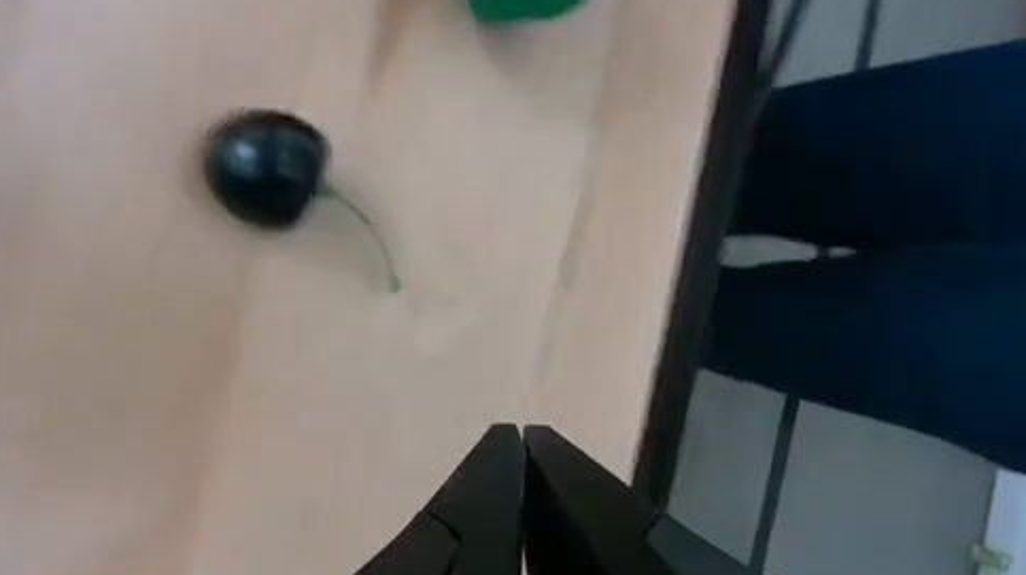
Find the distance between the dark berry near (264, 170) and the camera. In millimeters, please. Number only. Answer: 137
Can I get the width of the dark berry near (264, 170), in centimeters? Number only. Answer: 2.3
